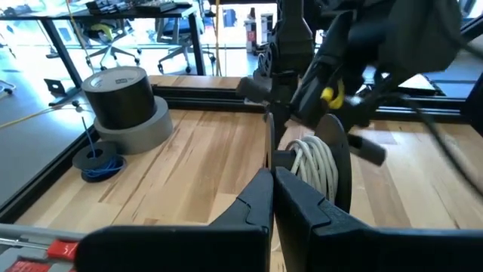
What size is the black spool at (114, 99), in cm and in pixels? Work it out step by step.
True size ≈ 10.1 cm
Endpoints: (92, 107), (150, 88)
Size in the image = sqrt((150 - 92)^2 + (107 - 88)^2) = 61 px
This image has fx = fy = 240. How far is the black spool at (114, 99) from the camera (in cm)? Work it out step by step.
Distance = focal length * true size / size in the image = 240 * 10.1 / 61 = 39.7 cm
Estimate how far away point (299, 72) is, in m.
0.45
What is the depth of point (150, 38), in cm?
322.2
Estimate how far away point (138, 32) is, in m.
3.21
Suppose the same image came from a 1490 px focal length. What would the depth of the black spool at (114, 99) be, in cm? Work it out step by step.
Distance = focal length * true size / size in the image = 1490 * 10.1 / 61 = 246.7 cm
